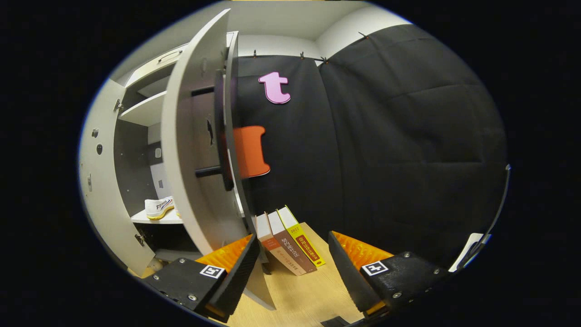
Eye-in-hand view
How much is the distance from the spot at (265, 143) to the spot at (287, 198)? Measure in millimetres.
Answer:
404 millimetres
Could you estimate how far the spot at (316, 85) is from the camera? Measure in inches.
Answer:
Approximately 36.7 inches.
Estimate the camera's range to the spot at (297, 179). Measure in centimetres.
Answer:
89.5 centimetres or so.
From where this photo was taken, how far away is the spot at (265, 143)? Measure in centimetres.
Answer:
The spot at (265, 143) sits about 84.4 centimetres away.
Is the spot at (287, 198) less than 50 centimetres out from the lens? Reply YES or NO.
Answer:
NO
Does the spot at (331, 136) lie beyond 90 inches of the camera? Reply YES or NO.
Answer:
NO
